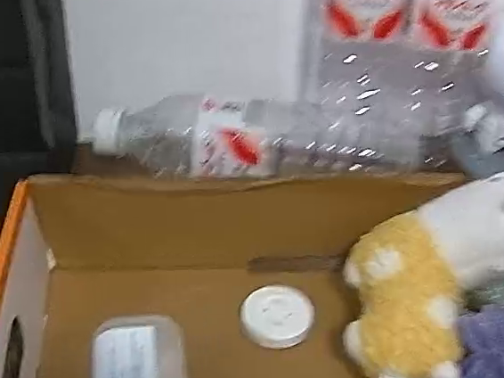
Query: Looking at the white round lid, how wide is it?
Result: About 4.4 centimeters, judging by the image.
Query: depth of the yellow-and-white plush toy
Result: The depth is 33.3 centimeters.
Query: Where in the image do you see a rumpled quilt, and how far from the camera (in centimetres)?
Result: I don't see a rumpled quilt.
